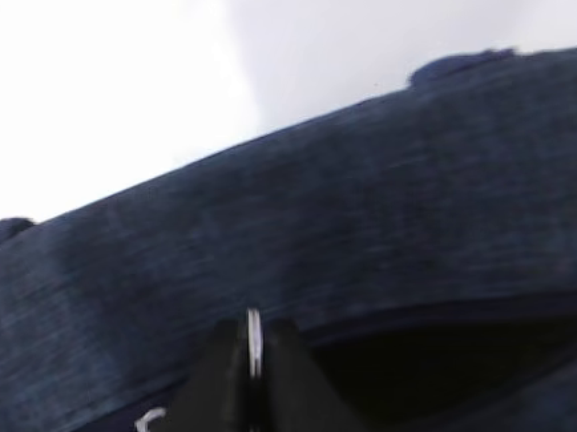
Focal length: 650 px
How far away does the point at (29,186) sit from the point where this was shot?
about 41.7cm
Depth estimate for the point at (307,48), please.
about 37.7cm
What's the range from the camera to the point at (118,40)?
about 42.6cm
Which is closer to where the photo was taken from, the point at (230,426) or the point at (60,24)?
the point at (230,426)
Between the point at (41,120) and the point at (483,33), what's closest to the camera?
the point at (483,33)
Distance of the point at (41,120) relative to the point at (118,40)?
about 7.4cm
